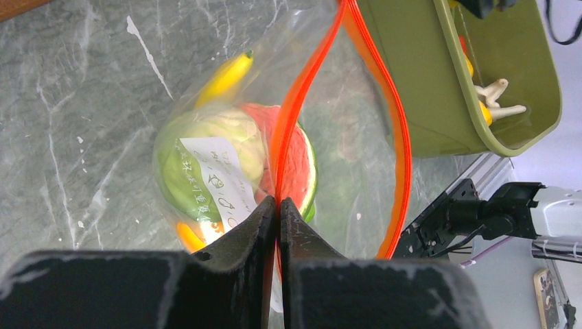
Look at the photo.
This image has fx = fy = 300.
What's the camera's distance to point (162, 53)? 33.8 cm.
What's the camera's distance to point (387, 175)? 49.9 cm.
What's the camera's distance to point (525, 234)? 44.4 cm.
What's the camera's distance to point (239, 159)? 21.3 cm.
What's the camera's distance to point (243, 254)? 7.4 cm.
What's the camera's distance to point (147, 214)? 31.3 cm.
